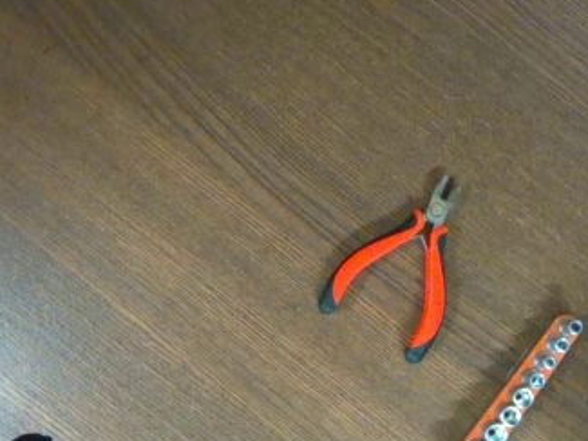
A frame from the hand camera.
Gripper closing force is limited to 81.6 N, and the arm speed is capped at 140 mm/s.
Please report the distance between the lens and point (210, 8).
roughly 38.2 cm
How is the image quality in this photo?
The image is a little soft and low in resolution, but the main objects are still easy to make out.
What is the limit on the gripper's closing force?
81.6 N
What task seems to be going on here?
A robot or hand-held gripper seems to be set up to pick up or sort hand tools on a table.
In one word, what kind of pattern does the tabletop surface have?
Woodgrain
